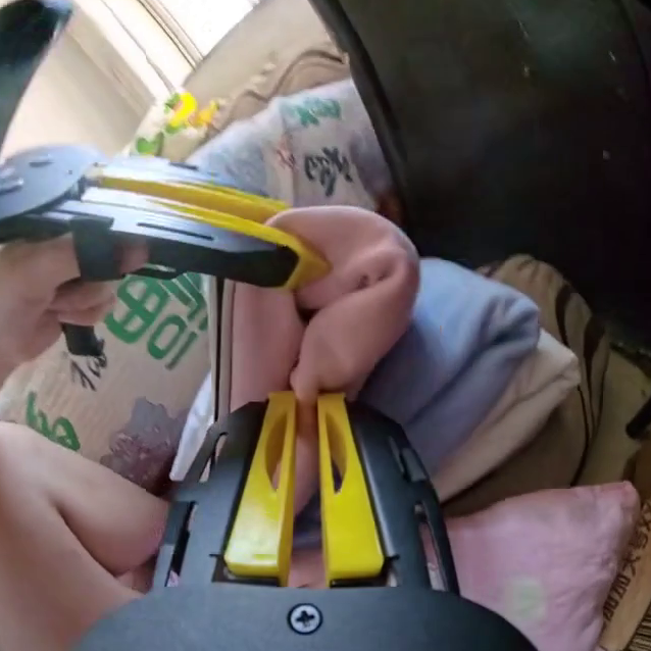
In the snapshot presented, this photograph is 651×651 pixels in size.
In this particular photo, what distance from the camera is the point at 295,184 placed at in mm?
513

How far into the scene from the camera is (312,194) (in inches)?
20.89

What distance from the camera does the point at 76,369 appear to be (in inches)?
13.30

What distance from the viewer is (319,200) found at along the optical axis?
53.8 cm

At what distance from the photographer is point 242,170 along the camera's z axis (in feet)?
1.574

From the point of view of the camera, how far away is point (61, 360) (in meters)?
0.323
